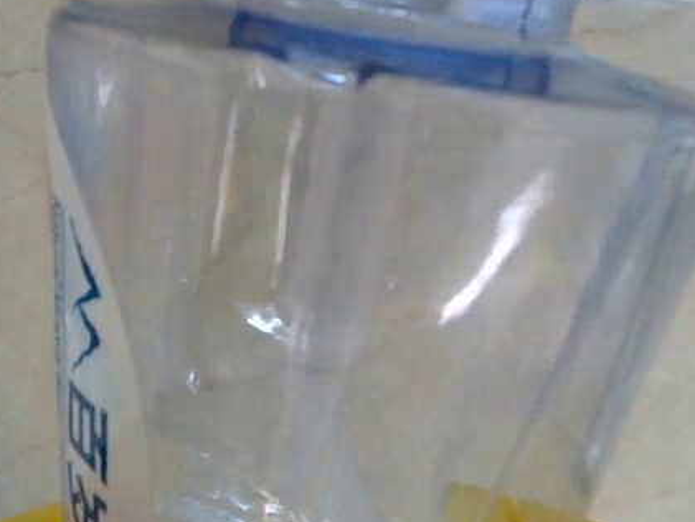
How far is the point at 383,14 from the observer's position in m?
0.119

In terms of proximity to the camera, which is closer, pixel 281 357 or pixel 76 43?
pixel 76 43

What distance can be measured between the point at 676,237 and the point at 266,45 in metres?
0.089

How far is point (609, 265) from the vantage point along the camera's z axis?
0.137 meters

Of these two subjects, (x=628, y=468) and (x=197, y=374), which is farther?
(x=628, y=468)

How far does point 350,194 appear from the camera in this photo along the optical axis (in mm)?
127

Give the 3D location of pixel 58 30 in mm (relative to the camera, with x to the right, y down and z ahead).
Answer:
(-50, -40, 108)

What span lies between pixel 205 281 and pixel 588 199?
7.6cm

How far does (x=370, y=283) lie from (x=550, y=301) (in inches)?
1.47

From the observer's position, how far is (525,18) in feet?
0.391

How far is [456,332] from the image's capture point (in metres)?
0.137

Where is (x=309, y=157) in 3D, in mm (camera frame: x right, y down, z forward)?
(-7, -20, 124)

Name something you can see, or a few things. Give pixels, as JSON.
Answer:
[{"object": "clear bottle", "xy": [378, 296]}]

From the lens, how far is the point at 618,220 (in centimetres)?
13.4

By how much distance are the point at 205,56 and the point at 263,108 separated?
1.4 cm

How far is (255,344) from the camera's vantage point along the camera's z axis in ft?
0.431

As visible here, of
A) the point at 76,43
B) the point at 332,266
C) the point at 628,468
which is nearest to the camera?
the point at 76,43

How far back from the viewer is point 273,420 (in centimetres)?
13.4
